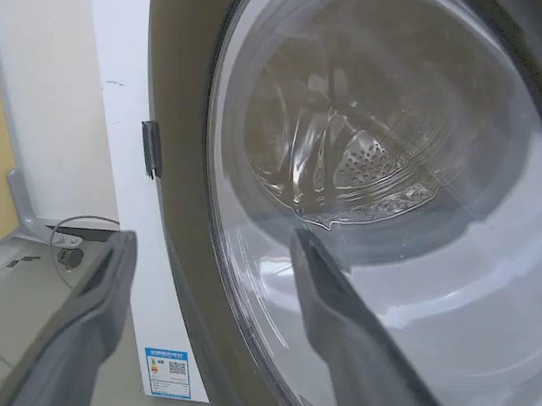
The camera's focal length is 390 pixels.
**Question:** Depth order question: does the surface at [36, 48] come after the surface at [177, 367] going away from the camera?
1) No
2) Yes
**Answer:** 2

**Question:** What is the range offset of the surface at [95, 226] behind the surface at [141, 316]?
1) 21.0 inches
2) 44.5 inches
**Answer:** 1

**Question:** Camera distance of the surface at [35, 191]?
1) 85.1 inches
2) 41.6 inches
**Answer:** 2

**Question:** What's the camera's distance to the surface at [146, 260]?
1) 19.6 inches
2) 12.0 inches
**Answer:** 1

